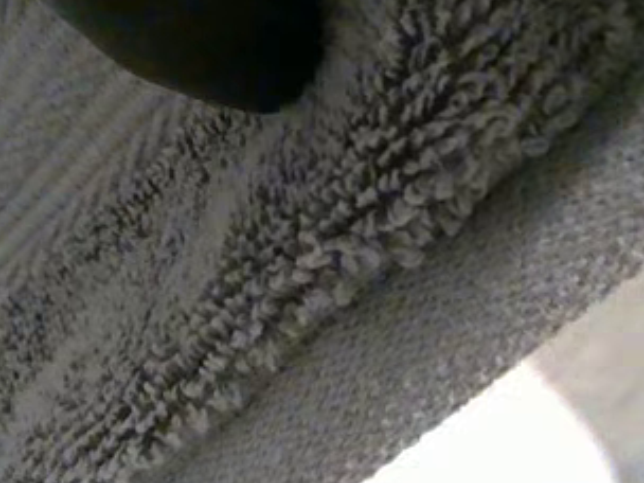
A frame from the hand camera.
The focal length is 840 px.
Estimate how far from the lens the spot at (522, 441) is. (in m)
0.67
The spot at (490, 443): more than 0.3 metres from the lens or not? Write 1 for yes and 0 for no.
1
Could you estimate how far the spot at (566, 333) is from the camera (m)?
0.75
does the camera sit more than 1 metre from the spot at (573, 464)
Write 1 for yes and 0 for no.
0
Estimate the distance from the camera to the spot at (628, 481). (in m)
0.76
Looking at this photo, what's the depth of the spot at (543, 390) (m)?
0.75
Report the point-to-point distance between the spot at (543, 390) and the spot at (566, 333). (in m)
0.06
